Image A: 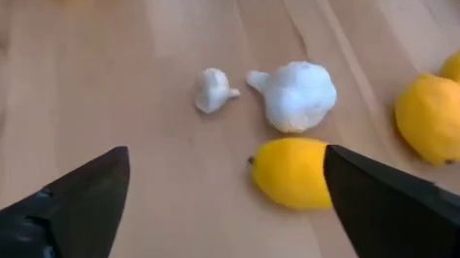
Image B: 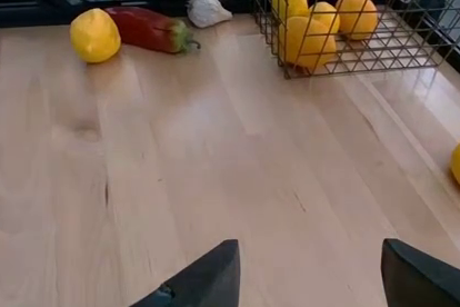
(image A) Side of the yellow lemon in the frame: right.
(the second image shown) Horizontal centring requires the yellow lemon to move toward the right.
